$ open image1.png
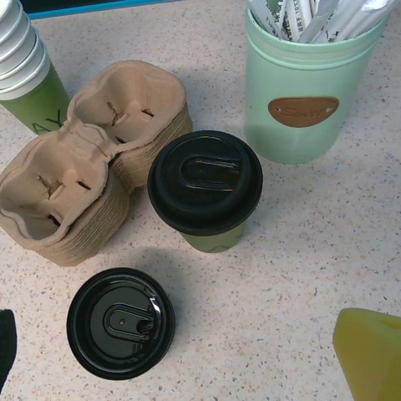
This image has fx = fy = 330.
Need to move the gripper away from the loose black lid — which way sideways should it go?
right
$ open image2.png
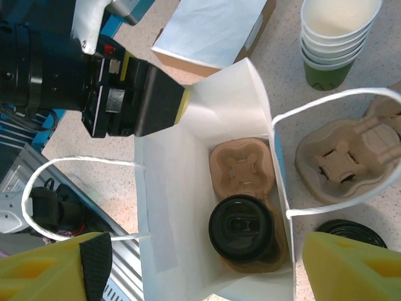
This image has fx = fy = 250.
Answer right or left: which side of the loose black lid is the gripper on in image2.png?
left
